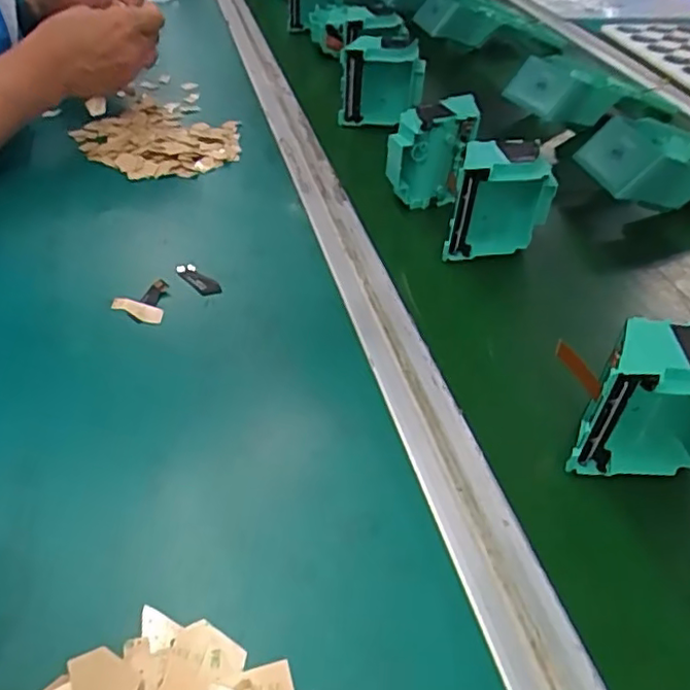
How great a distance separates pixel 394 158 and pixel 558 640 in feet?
1.194

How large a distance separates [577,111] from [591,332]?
12.22 inches

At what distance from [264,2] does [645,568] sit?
93.1 centimetres

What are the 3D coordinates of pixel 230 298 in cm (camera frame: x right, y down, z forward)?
(-7.6, -3.1, 42.3)

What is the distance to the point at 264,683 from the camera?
243 millimetres

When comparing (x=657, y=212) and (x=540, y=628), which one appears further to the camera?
(x=657, y=212)

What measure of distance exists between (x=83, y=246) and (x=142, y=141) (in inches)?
5.72

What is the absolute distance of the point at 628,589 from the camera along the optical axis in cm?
28.9

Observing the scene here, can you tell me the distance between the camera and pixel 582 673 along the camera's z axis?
0.253 metres

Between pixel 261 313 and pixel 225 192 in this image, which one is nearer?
pixel 261 313

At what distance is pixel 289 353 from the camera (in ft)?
1.334

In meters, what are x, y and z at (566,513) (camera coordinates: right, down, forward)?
(0.112, 0.085, 0.323)

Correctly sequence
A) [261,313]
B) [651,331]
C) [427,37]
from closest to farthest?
[651,331]
[261,313]
[427,37]

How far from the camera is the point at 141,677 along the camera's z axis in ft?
0.799

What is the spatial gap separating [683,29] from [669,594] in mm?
855

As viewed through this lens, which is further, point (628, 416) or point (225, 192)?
point (225, 192)

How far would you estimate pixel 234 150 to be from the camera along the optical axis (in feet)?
1.828

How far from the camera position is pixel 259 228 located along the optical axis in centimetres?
48.0

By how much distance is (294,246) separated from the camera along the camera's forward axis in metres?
0.464

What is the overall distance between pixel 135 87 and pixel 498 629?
617 mm

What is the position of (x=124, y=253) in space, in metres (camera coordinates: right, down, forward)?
(-0.156, -0.064, 0.452)

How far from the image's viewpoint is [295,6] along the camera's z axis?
804 mm

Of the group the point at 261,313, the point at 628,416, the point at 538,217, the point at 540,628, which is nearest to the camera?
the point at 540,628
